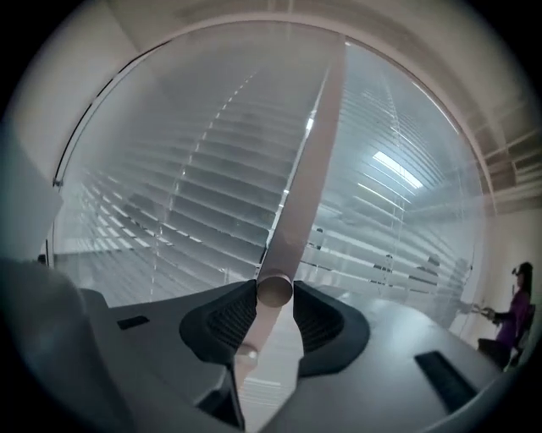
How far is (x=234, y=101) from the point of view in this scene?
0.187 metres

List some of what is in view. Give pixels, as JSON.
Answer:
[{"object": "blinds", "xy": [187, 185]}, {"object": "white tilt wand", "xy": [297, 163]}]
